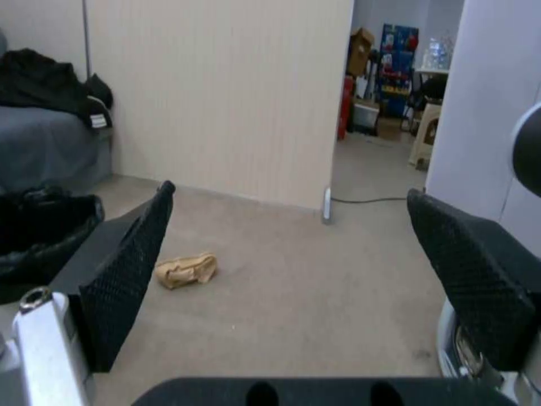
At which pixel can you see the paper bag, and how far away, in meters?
(187, 270), 0.838 meters

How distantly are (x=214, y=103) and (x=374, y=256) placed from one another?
0.942m

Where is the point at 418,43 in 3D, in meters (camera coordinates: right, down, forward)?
(3.468, -2.842, 6.493)

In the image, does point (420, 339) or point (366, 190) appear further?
point (366, 190)

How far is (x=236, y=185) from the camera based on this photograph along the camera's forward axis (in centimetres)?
149.6

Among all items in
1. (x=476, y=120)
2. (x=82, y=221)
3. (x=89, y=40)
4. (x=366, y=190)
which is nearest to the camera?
(x=82, y=221)

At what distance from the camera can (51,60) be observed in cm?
138.7

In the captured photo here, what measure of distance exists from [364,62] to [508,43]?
3.940m

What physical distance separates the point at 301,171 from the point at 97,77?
1.122 metres

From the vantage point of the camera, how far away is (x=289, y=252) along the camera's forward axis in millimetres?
1092

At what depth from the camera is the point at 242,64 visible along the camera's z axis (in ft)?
4.422

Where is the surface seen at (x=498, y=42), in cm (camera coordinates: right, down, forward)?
(92.2, -49.3, 111.4)

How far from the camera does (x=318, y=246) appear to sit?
3.791 feet

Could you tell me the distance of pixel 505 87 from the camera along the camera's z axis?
115.7 centimetres

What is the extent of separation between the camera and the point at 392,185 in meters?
2.042

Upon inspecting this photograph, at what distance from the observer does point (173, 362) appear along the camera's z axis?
0.631m

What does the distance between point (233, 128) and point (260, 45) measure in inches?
12.99

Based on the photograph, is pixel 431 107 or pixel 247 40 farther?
pixel 431 107
